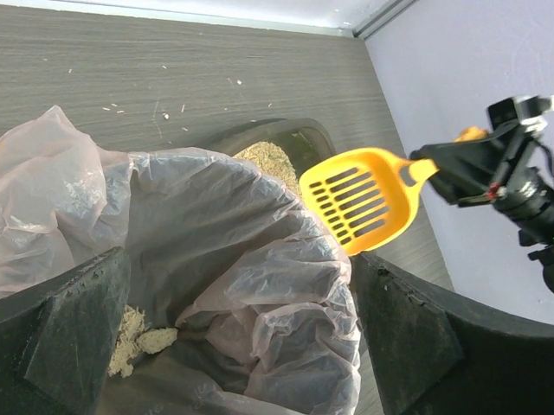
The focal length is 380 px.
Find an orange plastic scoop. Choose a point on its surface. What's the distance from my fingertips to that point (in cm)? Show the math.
Where the fingertips would meet: at (241, 254), depth: about 14.9 cm
Orange plastic scoop: at (360, 188), depth: about 41.0 cm
Forward = object depth - fingertip depth = 41.0 - 14.9 = 26.1 cm
Right of the fingertips: about 12.7 cm
Down from the fingertips: about -4.2 cm
Total distance = sqrt(forward^2 + right^2 + down^2) = sqrt(26.1^2 + 12.7^2 + (-4.2)^2) = 29.3 cm
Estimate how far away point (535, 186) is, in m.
0.403
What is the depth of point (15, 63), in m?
0.435
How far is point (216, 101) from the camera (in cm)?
58.0
